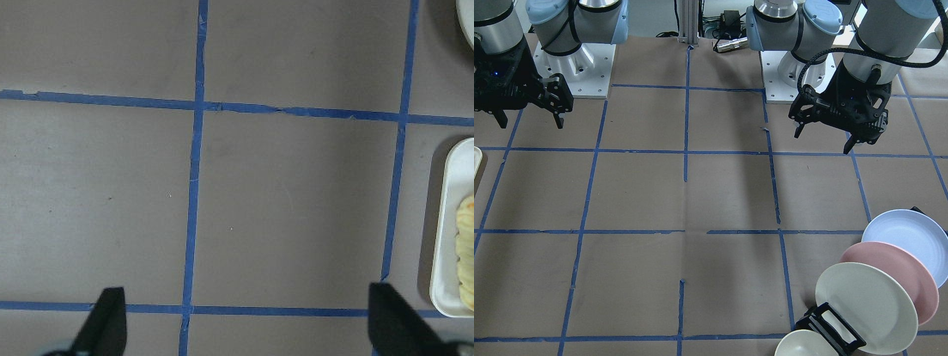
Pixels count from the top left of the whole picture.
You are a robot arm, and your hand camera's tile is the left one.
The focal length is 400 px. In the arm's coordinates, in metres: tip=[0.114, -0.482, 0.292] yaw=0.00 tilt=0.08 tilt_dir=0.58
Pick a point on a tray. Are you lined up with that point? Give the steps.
Tray: at (451, 227)
Where the gripper would land: (210, 187)
Offset right in the image ≈ 0.292 m
Offset up in the image ≈ -0.057 m
Image right, in the arm's axes = (cos(yaw), sin(yaw)) = (cos(0.00), sin(0.00)) = (1.000, 0.000)
Image up, in the arm's axes = (-sin(yaw), cos(yaw)) = (0.000, 1.000)
Move = offset right × image right + offset up × image up = 0.292 × (1.000, 0.000) + (-0.057) × (0.000, 1.000) = (0.292, -0.057) m
Target = tip + move = (0.114, -0.482) + (0.292, -0.057) = (0.406, -0.539) m
Length of the move = √(0.292² + (-0.057)²) = 0.298 m
Lined up (within 0.02 m)? 0.298 ≥ 0.02, so no
